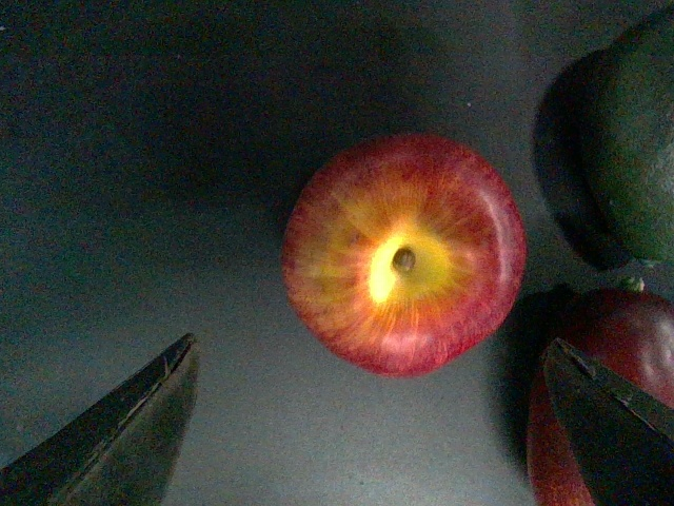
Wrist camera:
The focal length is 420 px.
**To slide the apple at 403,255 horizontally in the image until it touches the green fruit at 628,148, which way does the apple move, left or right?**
Right

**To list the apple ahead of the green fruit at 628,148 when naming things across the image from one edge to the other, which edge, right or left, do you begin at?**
Left

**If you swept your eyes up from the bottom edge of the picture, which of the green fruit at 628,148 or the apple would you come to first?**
The apple

